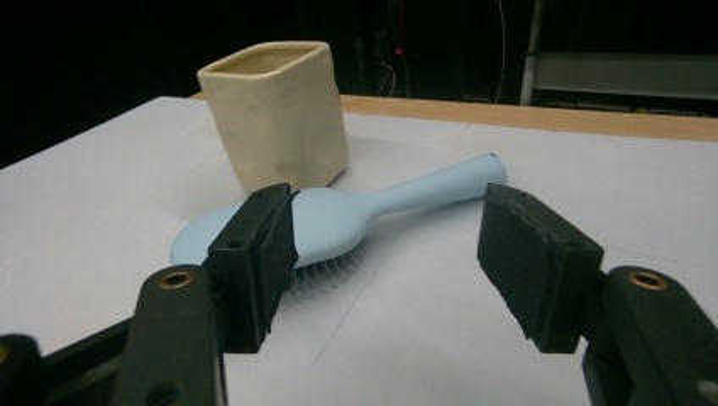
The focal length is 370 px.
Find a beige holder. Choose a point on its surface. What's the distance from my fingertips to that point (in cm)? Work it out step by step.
Where the fingertips would meet: pixel (387, 224), depth ≈ 11.2 cm
Beige holder: pixel (270, 90), depth ≈ 23.7 cm
Forward = object depth - fingertip depth = 23.7 - 11.2 = 12.5 cm
Right of the fingertips ≈ -6.6 cm
Down from the fingertips ≈ -7.9 cm
Total distance = √(forward² + right² + down²) = √(12.5² + (-6.6)² + (-7.9)²) = 16.2 cm
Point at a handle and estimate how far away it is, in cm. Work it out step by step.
Position in the image: (458, 181)
Opposite edges: (431, 172), (442, 204)
Apparent size = √((442 - 431)² + (204 - 172)²) = 34 px
Physical size ≈ 2.3 cm
Distance = focal length · physical size / apparent size = 370 · 2.3 / 34 = 25.0 cm
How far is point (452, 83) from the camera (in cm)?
173.6
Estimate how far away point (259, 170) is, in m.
0.279
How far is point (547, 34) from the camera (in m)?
1.417
